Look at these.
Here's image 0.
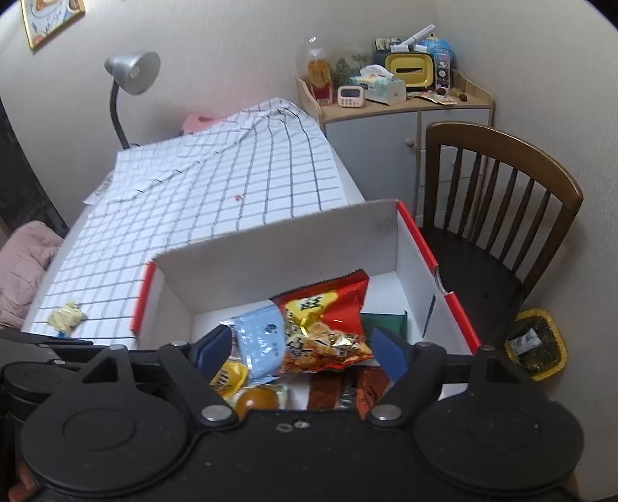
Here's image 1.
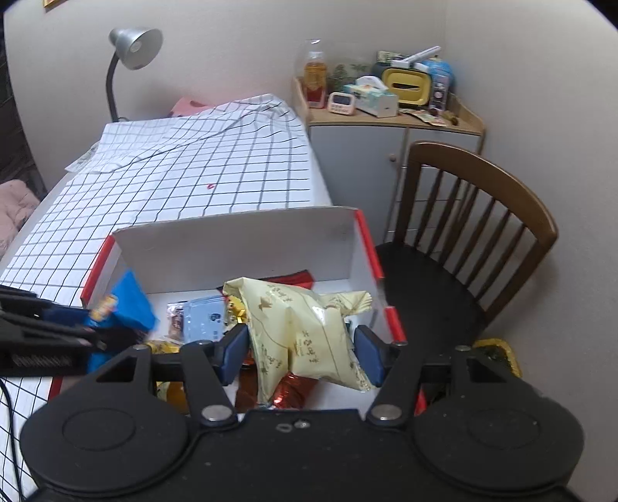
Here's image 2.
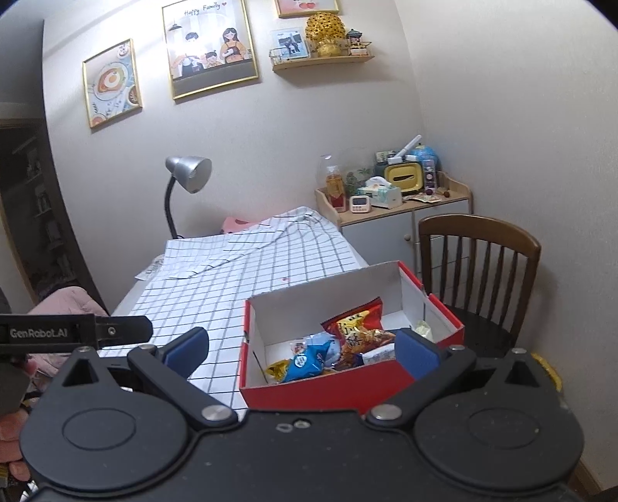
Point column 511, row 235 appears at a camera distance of 27.4 in.
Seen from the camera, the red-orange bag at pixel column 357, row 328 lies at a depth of 16.0 in.
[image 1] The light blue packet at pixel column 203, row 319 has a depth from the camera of 11.6 in.
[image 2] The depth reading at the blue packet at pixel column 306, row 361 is 15.2 in.
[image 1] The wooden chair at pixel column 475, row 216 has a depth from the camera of 27.5 in.
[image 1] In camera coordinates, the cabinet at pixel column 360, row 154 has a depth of 31.2 in.
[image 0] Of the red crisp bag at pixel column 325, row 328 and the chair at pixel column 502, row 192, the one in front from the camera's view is the red crisp bag.
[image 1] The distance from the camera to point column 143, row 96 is 32.9 in.
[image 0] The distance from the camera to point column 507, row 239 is 25.4 in.
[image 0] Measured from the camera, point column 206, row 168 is 26.7 in away.
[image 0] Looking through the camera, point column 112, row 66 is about 21.3 in away.
